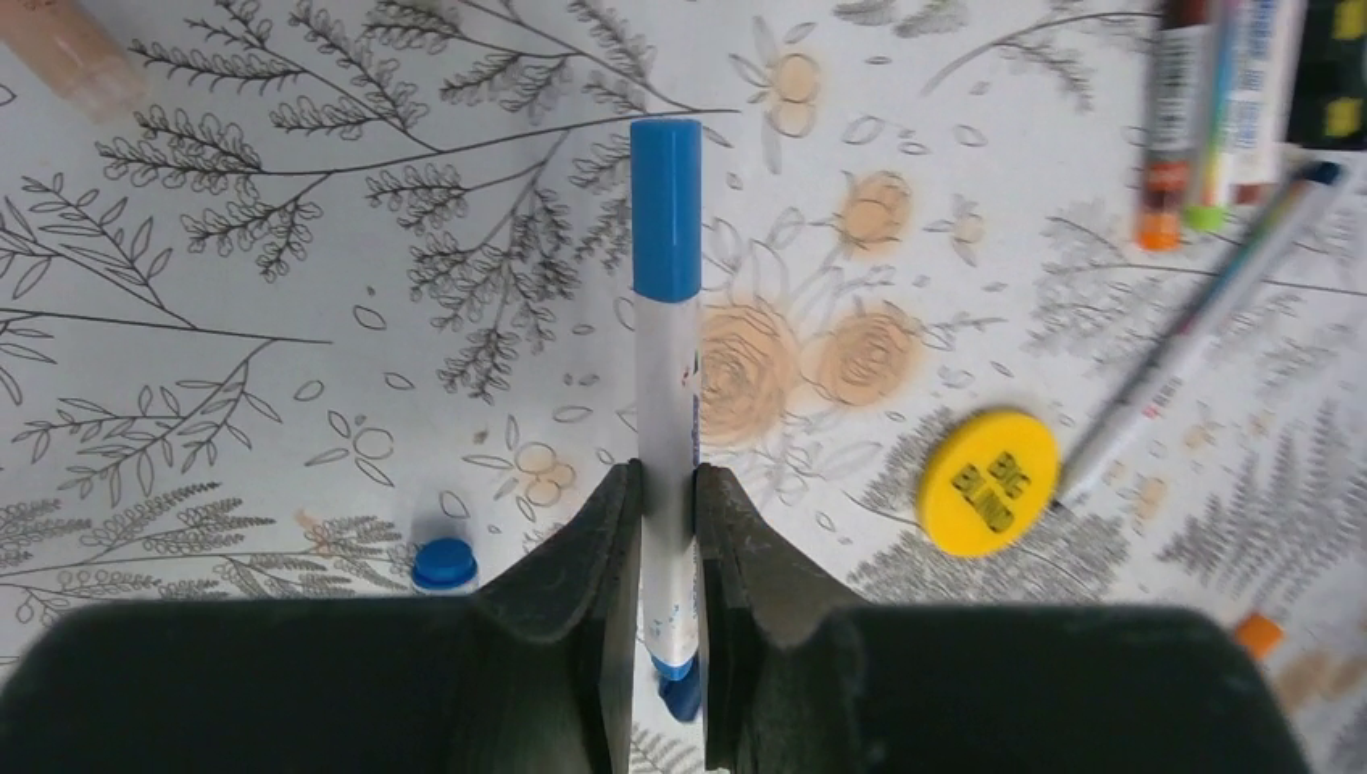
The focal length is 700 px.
Question: What is the longest measurement of the short blue pen cap at [666, 137], in centimetres? Roughly is fine.
Answer: 3

Question: Give me the depth of the short blue pen cap at [666, 137]. In centimetres, please. Roughly is fine.
Answer: 11

Question: Can you estimate how wide the short blue pen cap at [666, 137] actually is, in centimetres? Roughly is fine.
Answer: 1

Question: What distance is there between the yellow disc at [988, 479] and the highlighter at [54, 36], in centimetres? Roughly is fine.
Answer: 24

